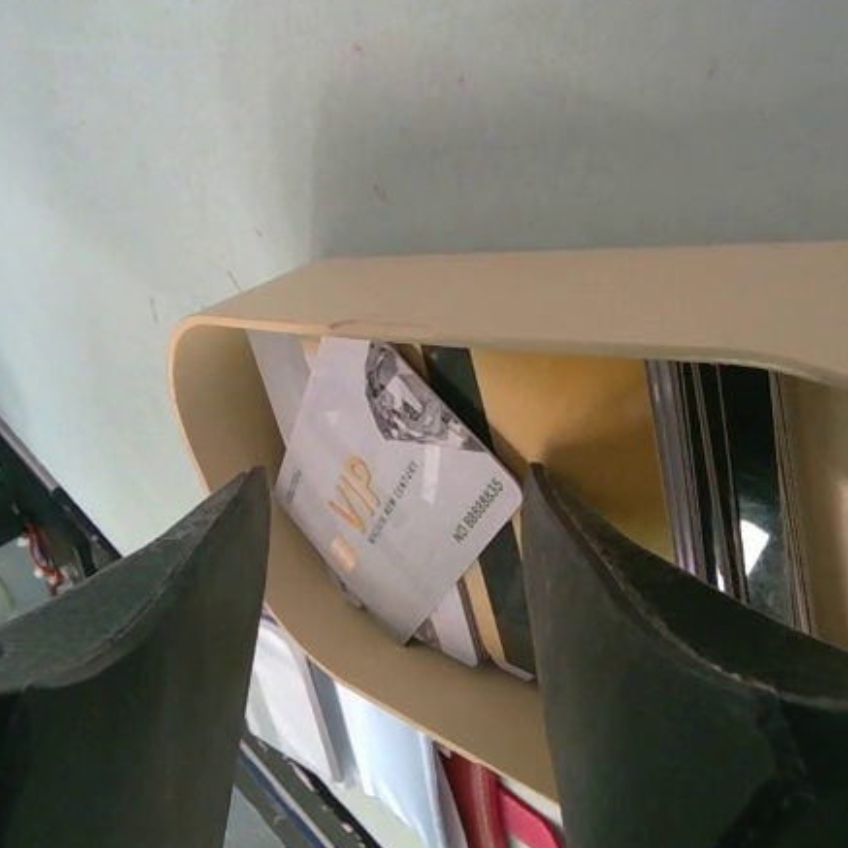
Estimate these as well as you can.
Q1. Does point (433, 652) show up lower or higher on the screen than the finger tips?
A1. lower

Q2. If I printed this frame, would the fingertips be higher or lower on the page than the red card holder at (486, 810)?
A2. higher

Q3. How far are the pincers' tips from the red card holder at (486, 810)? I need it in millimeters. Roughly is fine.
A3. 178

